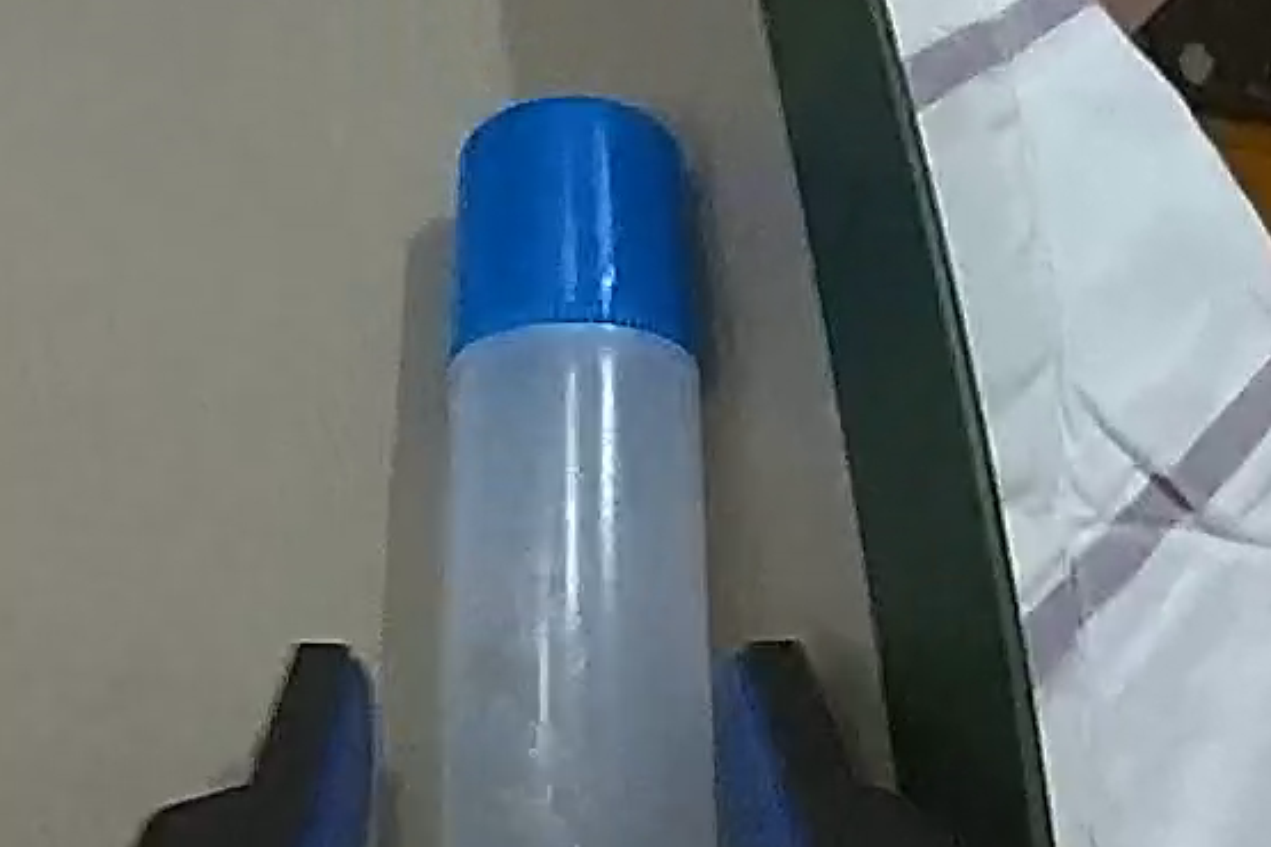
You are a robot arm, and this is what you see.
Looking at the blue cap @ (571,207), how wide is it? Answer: Close to 2.3 cm.
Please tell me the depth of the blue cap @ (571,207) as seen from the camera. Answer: I'd estimate 13.6 cm.
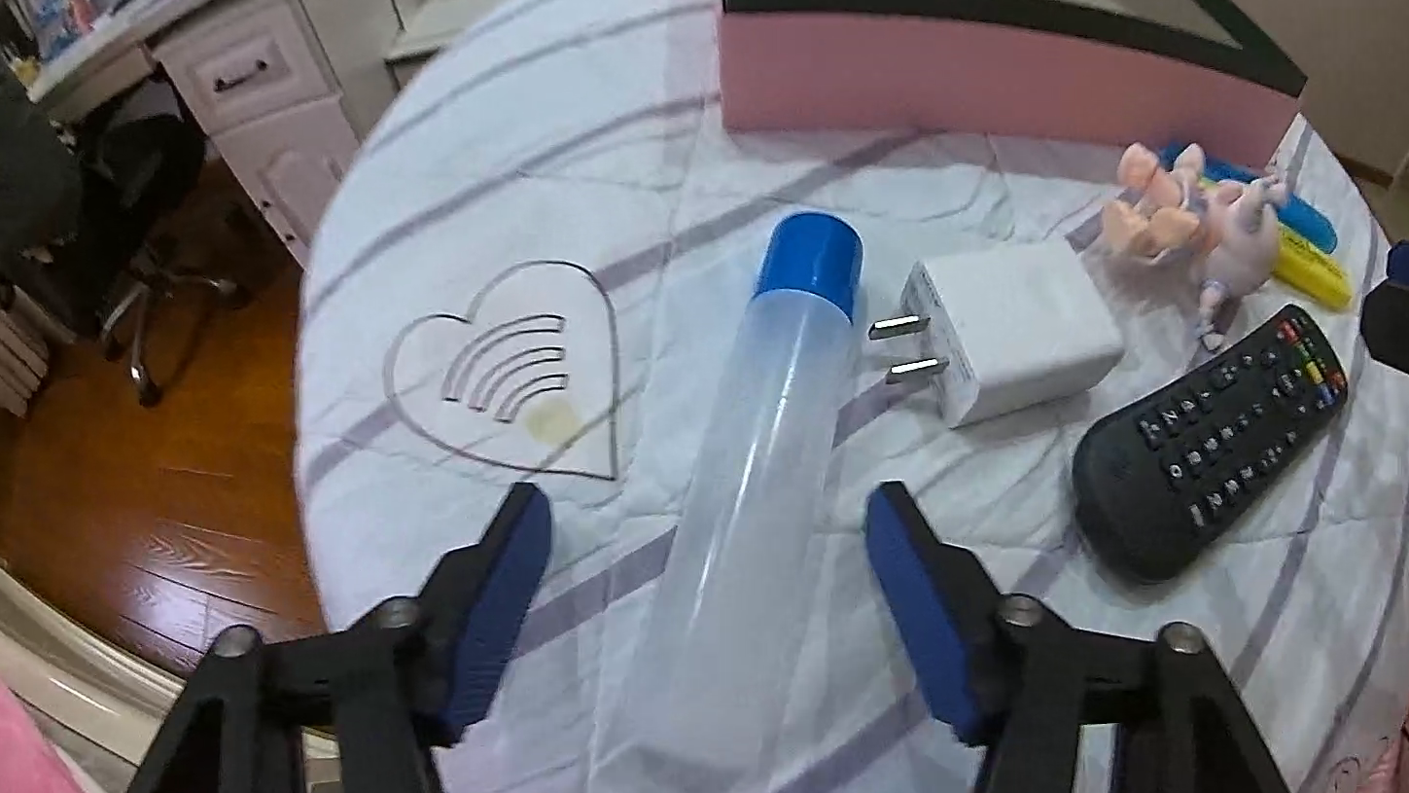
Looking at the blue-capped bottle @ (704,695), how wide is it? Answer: Close to 2.7 cm.
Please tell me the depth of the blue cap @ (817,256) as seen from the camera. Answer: I'd estimate 13.6 cm.
